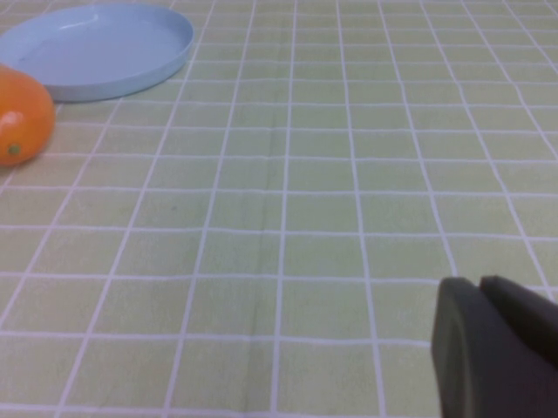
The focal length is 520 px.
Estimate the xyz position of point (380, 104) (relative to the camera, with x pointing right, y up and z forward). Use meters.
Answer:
(0.085, 0.086, 0.409)

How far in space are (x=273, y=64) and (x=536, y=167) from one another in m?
0.228

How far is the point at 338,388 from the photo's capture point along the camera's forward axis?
0.232 meters

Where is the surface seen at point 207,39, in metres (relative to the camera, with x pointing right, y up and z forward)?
(-0.060, 0.164, 0.494)

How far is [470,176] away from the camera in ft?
1.124

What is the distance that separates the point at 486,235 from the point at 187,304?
17.3 centimetres

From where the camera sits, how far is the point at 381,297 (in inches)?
10.63

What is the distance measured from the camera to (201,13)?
0.539 meters

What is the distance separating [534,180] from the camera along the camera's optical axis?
33.9cm

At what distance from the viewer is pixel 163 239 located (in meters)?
0.299

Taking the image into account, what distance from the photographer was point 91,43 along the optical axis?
0.485 metres

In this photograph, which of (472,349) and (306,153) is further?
(306,153)

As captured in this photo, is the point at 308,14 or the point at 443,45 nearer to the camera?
the point at 443,45

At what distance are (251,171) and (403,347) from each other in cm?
15.5

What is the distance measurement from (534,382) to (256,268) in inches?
8.30

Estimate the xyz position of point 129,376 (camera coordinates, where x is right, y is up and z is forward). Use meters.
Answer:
(-0.063, -0.072, 0.235)

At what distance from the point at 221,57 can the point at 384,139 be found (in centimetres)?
17.8

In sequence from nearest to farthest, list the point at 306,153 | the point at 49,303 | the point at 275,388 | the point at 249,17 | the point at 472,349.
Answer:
the point at 472,349 → the point at 275,388 → the point at 49,303 → the point at 306,153 → the point at 249,17

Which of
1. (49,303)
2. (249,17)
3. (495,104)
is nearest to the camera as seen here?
(49,303)

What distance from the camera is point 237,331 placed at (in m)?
0.253

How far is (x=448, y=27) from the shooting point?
0.511 metres

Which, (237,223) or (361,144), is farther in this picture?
(361,144)

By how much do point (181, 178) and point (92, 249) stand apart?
0.076 meters
